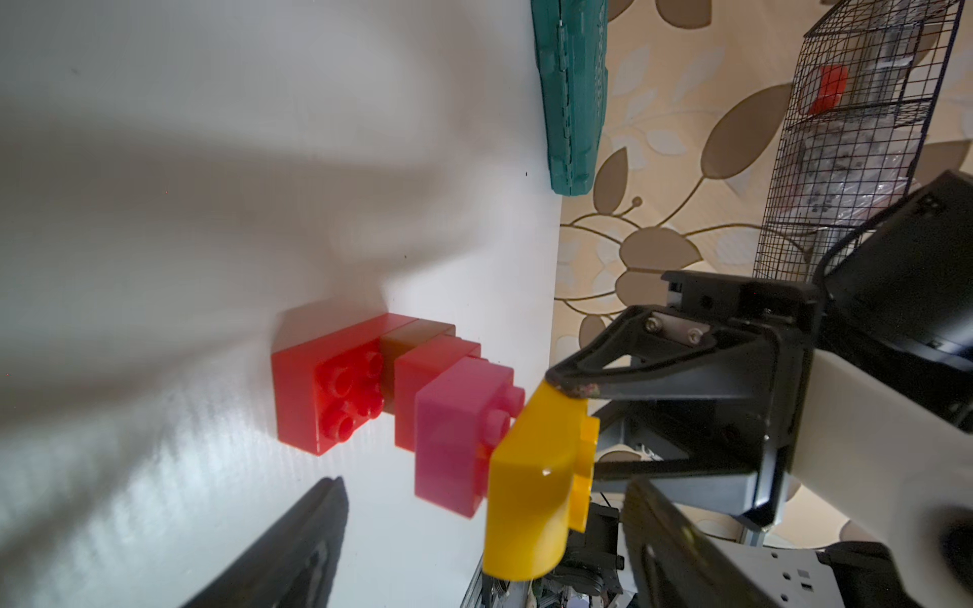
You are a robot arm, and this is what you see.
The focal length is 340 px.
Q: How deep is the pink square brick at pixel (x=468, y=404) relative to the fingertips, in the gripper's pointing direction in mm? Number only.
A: 12
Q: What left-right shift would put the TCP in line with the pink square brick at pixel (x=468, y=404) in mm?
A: left by 5
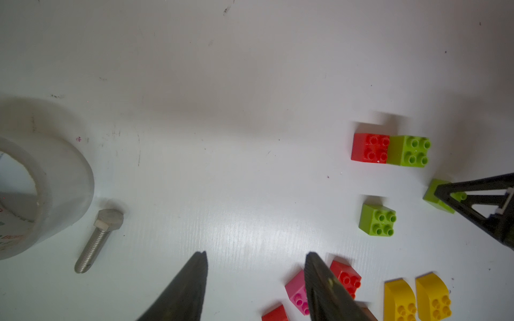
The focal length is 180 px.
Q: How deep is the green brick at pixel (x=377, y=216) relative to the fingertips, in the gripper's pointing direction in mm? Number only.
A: 103
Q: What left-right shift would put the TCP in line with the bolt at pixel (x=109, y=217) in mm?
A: left by 146
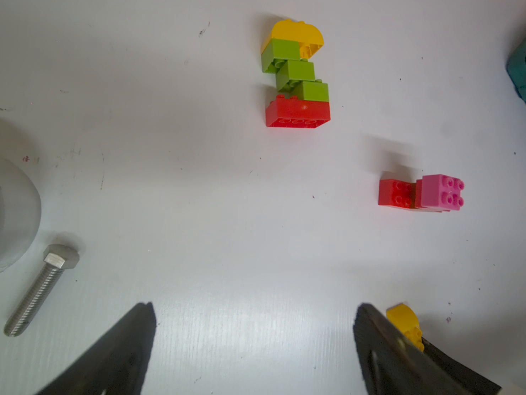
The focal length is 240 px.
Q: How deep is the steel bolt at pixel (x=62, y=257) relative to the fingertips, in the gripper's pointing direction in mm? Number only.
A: 75
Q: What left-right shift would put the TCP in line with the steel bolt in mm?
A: left by 147
